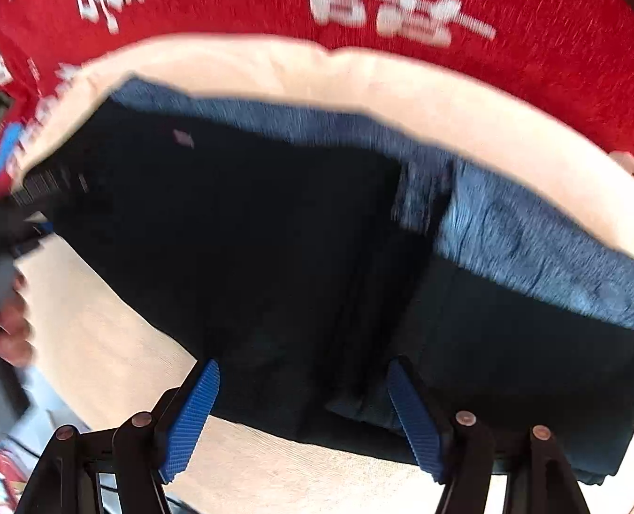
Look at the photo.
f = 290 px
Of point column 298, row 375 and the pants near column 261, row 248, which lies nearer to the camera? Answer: point column 298, row 375
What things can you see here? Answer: A black garment with a blue-grey band, a cream surface, red patterned fabric, black gripper fingers with blue pads, and part of a hand at the left edge.
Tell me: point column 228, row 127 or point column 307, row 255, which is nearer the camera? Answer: point column 307, row 255
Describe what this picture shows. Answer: A black piece of clothing with a blue-grey band lies on a cream surface over red patterned fabric, with black and blue gripper fingers reaching in from the bottom.
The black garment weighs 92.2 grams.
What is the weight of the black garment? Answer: 92.2 grams
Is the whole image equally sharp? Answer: No, the dark garment is fairly clear, but the left edge is blurry.
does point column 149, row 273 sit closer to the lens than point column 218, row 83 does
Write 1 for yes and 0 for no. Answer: 1
